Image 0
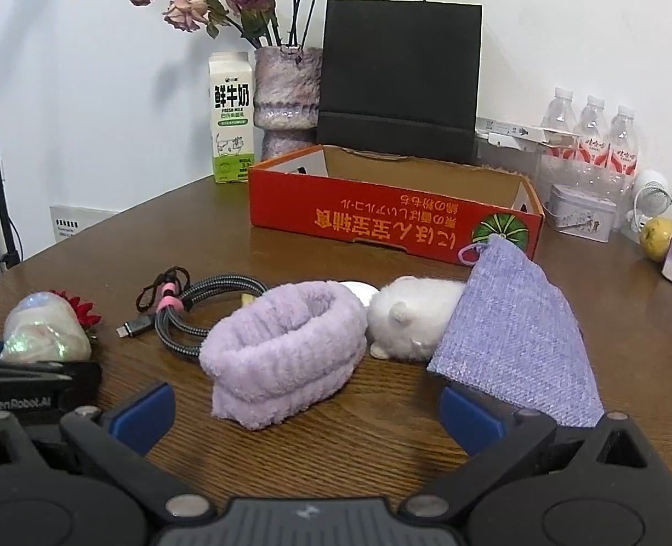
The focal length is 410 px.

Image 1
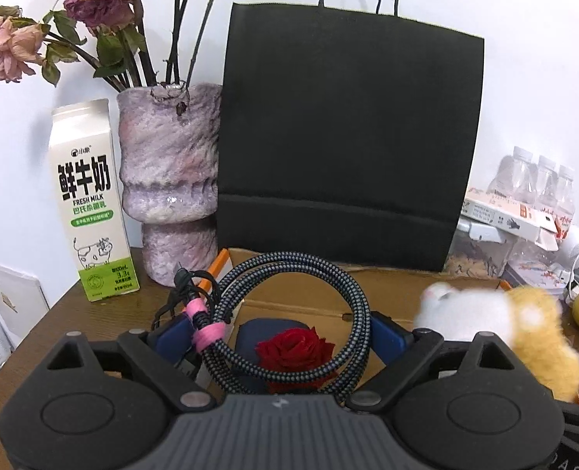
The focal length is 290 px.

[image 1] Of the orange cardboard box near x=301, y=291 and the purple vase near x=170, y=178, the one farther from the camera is the orange cardboard box.
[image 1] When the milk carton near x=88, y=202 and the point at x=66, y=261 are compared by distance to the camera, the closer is the milk carton near x=88, y=202.
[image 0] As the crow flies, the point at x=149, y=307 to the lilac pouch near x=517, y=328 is 10.3 inches.
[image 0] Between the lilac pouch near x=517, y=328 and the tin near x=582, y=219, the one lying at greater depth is the tin.
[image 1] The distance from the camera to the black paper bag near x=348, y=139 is 9.9 inches.
